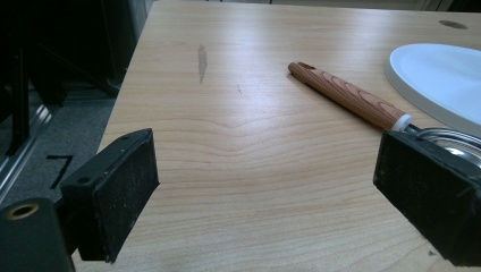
real length of the handle? In mm, please. Roughly is fine. Digits only. 122
how far away is the handle from the camera in this shot
In mm, please. Roughly is fine. Digits only. 200
width of the handle? In mm, please. Roughly is fine. Digits only. 21
